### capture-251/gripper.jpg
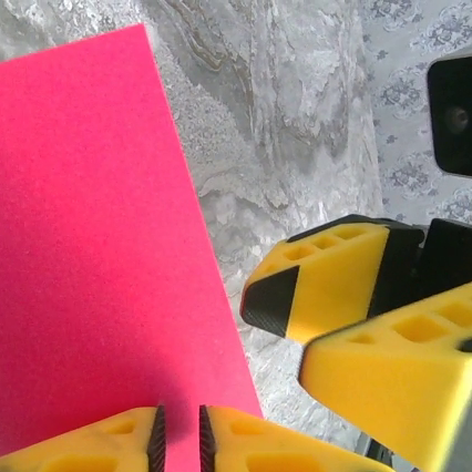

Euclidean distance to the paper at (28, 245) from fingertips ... 5.0 centimeters.
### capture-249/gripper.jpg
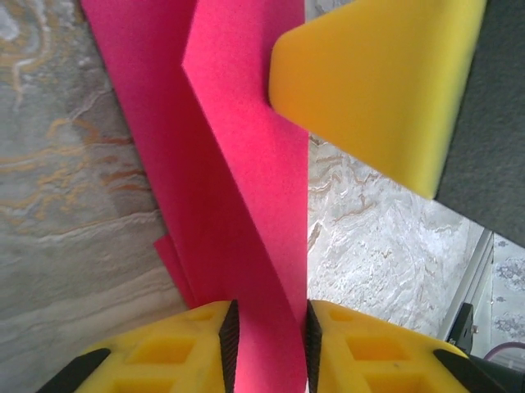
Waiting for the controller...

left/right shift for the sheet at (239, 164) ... Left 0.7 centimeters.
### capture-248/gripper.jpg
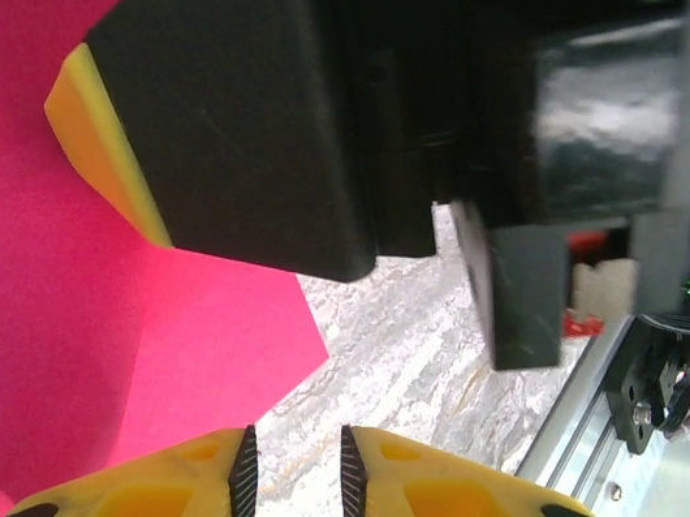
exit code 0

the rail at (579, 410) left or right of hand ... Right.
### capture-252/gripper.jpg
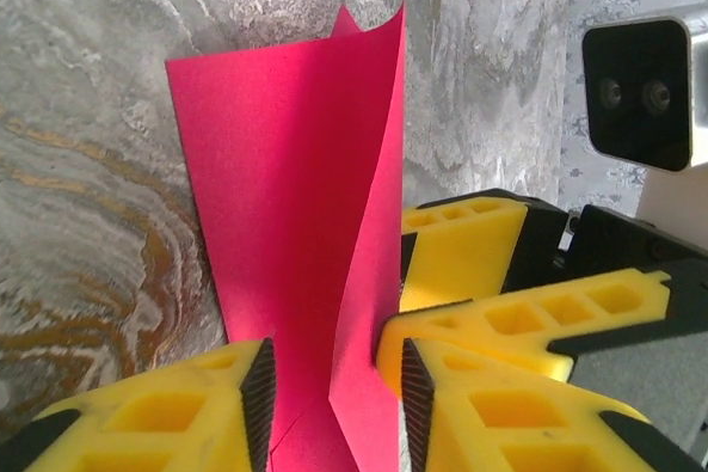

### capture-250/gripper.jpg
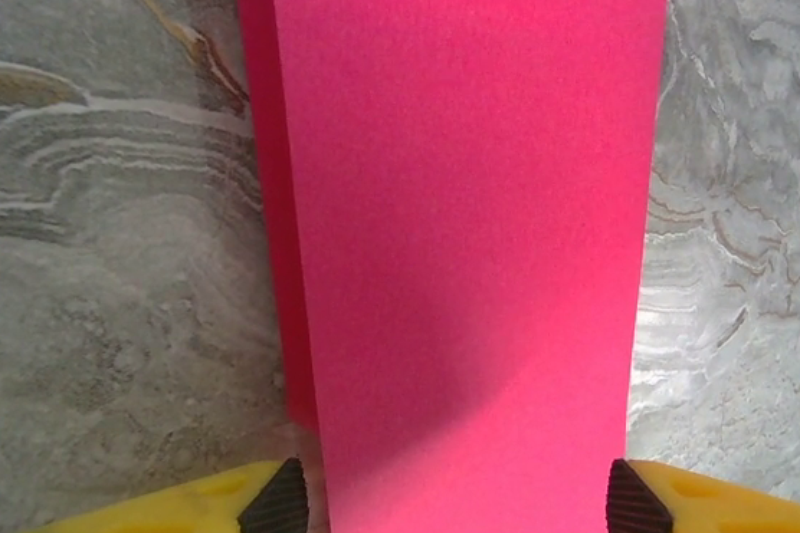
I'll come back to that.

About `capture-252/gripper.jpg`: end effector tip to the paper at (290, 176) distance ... 4.3 centimeters.
